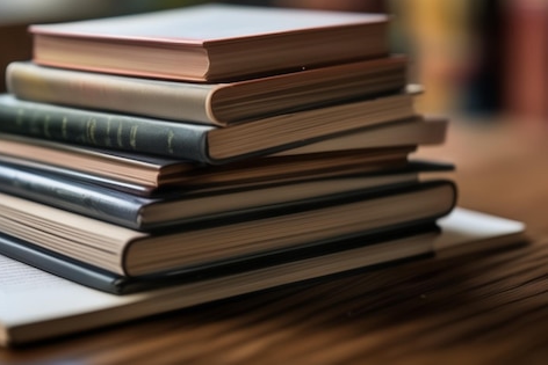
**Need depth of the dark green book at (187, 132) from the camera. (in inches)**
35.0

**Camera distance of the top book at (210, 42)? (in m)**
0.906

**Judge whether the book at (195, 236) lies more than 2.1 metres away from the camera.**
no

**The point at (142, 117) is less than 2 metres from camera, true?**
yes

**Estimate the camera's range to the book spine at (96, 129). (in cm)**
94.6

